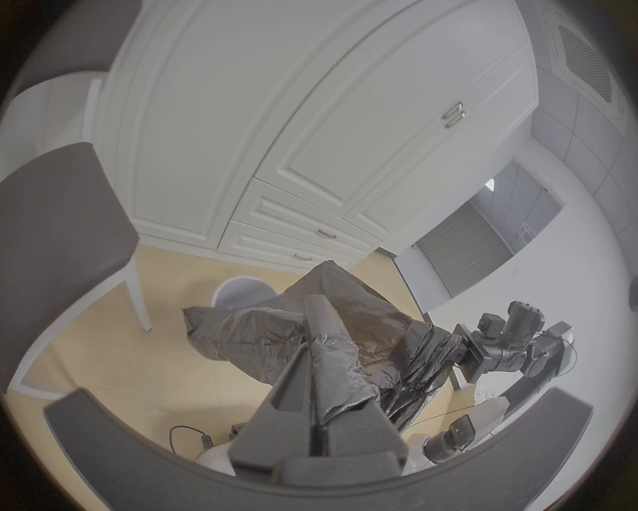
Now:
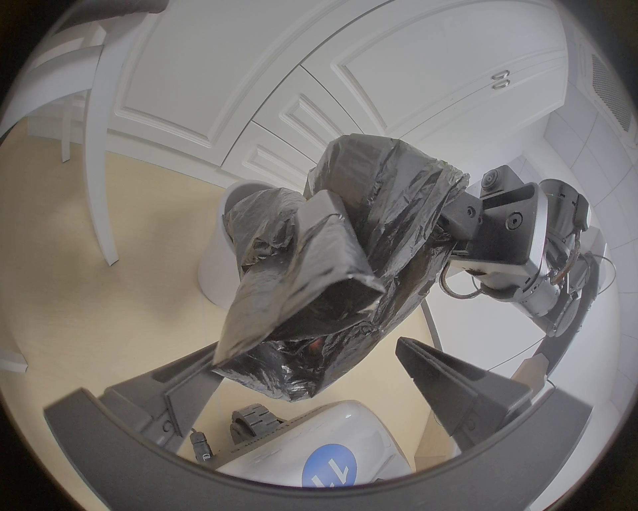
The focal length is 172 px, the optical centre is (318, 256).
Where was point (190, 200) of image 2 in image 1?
[197, 277]
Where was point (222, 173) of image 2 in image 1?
[219, 253]
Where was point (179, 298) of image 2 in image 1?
[195, 351]
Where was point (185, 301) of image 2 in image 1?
[199, 352]
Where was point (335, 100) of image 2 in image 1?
[289, 193]
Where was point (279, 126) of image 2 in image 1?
[252, 219]
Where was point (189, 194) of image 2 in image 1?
[196, 272]
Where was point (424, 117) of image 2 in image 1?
[376, 180]
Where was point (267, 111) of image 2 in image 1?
[240, 212]
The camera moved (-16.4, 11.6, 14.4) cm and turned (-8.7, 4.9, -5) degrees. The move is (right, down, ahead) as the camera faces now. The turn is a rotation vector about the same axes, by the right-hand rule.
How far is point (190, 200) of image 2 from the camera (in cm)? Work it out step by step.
Match in image 1: (197, 277)
Lens distortion: too large to triangulate
Depth by eye ≈ 42.4 cm
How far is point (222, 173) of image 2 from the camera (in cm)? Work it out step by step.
Match in image 1: (219, 253)
Lens distortion: too large to triangulate
Depth by eye ≈ 48.1 cm
